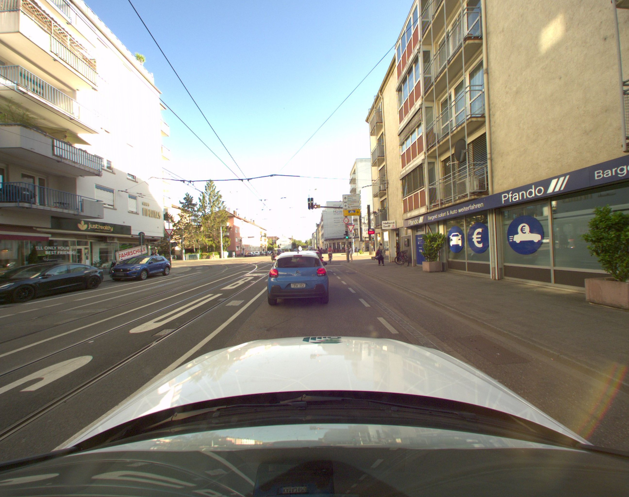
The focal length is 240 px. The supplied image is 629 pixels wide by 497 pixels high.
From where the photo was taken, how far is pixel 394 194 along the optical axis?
57.8 ft

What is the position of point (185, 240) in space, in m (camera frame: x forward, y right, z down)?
(57.41, -32.48, -1.70)

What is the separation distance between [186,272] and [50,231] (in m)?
7.96

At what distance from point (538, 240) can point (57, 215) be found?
22.5m

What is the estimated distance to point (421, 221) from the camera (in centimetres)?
1259

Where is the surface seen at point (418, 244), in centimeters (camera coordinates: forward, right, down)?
(1431, 604, -19)

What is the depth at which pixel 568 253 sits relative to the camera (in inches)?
238

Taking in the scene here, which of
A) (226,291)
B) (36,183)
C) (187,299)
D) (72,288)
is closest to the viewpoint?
(187,299)

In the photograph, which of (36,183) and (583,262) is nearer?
(583,262)

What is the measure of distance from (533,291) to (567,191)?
8.31 ft

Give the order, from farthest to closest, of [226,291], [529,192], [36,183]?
[36,183], [226,291], [529,192]

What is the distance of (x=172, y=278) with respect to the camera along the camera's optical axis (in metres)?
14.7

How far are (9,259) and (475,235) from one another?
74.4ft

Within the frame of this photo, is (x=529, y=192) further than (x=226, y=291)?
No

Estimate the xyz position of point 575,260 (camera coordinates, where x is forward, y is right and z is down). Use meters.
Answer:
(5.99, 6.53, 0.35)

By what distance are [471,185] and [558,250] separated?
3.45 m

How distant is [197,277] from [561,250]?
16.2m

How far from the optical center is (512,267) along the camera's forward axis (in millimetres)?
7705

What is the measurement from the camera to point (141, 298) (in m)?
8.20

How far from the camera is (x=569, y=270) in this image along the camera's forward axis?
237 inches

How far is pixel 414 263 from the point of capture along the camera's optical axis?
14670 millimetres

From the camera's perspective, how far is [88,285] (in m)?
11.8

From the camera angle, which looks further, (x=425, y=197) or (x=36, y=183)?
(x=36, y=183)
